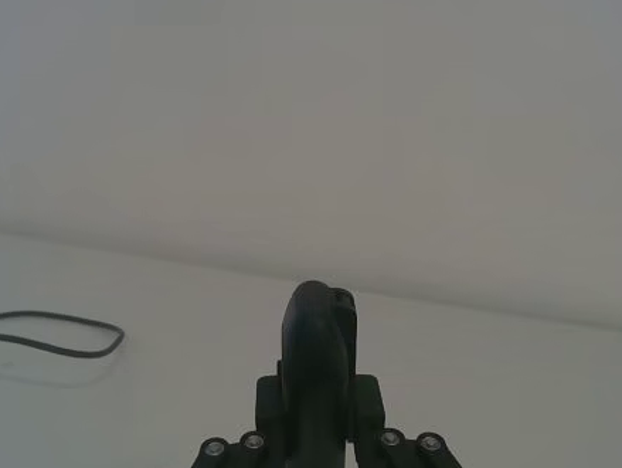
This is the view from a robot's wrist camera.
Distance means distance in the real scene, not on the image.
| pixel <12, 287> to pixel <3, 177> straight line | 0.246 m |
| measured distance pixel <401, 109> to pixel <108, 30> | 0.347 m |
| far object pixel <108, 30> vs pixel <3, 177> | Pixel <3, 177> |
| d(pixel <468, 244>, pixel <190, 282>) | 0.305 m |
